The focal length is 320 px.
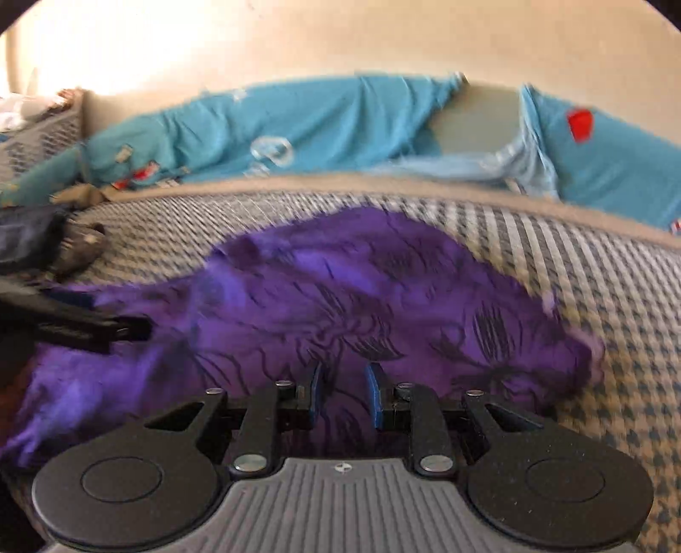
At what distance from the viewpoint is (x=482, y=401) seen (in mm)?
81

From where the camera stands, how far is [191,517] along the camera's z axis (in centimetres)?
3.9

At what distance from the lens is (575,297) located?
254 millimetres

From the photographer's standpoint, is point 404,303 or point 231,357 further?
point 404,303

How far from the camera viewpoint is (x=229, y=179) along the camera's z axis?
499mm

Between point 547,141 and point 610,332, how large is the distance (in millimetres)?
300

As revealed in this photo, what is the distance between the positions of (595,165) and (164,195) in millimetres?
755

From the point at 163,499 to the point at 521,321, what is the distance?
227 millimetres

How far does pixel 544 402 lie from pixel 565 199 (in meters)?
0.37

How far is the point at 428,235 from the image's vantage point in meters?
0.26

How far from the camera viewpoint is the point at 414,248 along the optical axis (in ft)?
0.82

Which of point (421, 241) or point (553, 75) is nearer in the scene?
point (421, 241)

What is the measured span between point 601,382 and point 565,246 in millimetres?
197

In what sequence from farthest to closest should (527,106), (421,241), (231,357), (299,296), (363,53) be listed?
(363,53) → (527,106) → (421,241) → (299,296) → (231,357)

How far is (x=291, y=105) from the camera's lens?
0.43m

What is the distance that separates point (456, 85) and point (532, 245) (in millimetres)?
256

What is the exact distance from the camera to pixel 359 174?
442mm

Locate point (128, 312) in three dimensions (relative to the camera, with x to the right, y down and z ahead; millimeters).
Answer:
(-211, 18, 262)

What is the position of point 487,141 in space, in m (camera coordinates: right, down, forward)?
(0.209, -0.219, 0.384)

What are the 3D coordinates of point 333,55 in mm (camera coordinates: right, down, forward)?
(-16, -416, 437)

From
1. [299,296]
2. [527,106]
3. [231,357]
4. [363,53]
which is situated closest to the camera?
[231,357]

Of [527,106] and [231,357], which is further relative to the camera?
[527,106]

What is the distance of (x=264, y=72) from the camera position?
0.48 m
